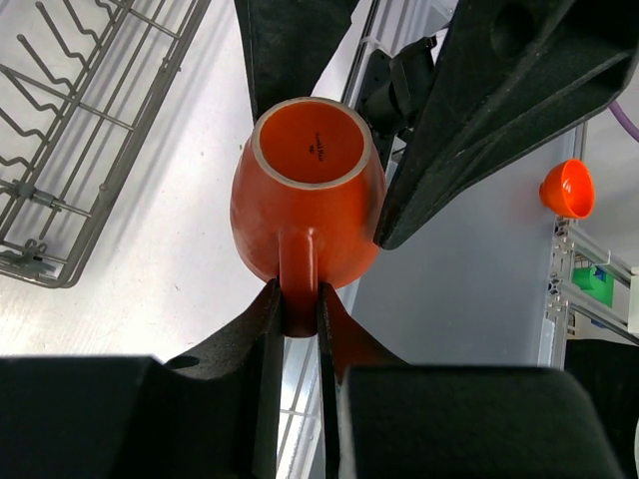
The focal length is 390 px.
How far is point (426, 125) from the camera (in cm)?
8.9
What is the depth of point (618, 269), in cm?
83.5
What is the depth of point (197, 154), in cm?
42.6
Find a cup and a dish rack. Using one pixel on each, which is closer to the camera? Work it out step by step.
Cup: at (310, 185), depth ≈ 11.5 cm
Dish rack: at (85, 87), depth ≈ 37.2 cm
Compare the depths: 11.5 < 37.2
Closer: cup
